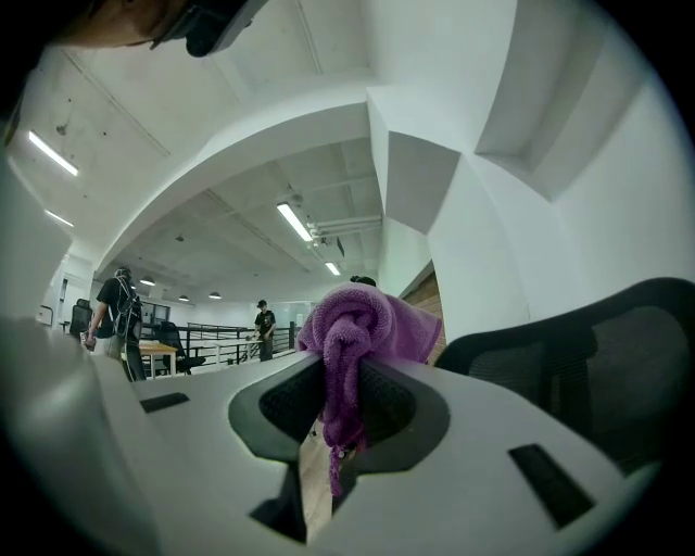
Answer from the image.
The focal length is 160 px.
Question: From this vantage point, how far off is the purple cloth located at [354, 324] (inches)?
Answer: About 4 in

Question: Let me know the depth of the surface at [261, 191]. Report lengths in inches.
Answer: About 96 in

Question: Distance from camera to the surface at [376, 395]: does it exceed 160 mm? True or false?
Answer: False

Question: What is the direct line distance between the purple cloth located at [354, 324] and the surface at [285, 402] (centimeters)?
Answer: About 6 cm

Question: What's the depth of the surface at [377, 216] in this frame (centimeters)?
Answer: About 282 cm

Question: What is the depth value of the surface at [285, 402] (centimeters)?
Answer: About 6 cm

